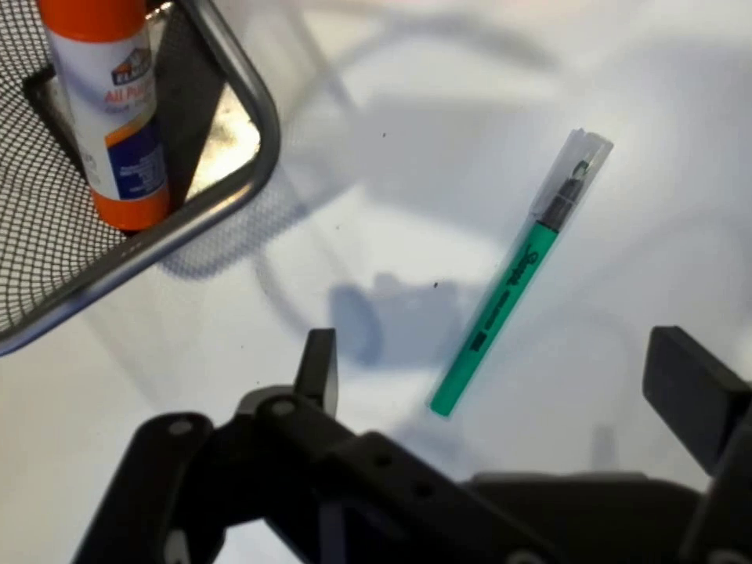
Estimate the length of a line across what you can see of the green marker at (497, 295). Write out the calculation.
Actual span ≈ 13.7 cm
Edge pixels: (430, 408), (595, 134)
Span in the image = √((595 - 430)² + (408 - 134)²) = 320 px
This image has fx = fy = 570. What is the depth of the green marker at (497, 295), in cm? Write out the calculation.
Depth = focal length · actual span / span in the image = 570 · 13.7 / 320 = 24.4 cm
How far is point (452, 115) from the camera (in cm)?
23.4
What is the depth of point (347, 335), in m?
0.252
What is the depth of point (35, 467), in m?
0.257
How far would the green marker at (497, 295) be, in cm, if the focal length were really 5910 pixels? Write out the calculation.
Depth = focal length · actual span / span in the image = 5910 · 13.7 / 320 = 253.0 cm
